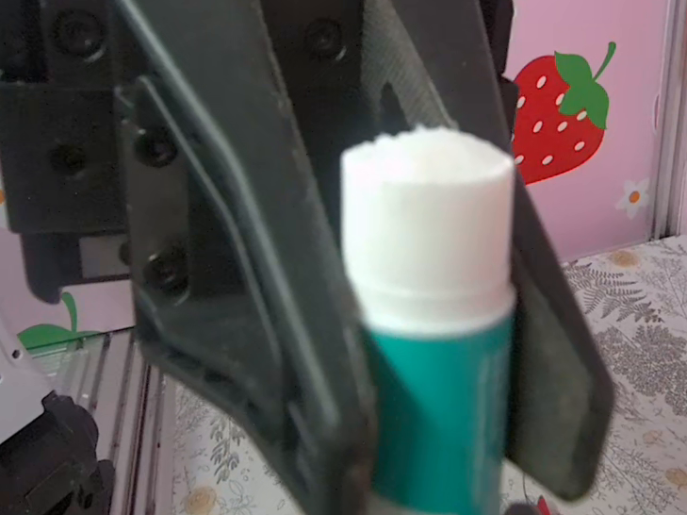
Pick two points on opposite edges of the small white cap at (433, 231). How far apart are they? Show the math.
Real size ≈ 1.8 cm
Edge pixels: (342, 231), (510, 231)
Size in the image = 510 − 342 = 168 px
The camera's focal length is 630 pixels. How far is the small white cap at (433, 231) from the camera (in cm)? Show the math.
Distance = focal length × real size / size in the image = 630 × 1.8 / 168 = 6.8 cm
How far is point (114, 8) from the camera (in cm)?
10.4
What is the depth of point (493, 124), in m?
0.105
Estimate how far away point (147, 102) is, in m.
0.102
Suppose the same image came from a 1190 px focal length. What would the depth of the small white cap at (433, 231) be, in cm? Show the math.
Distance = focal length × real size / size in the image = 1190 × 1.8 / 168 = 12.8 cm
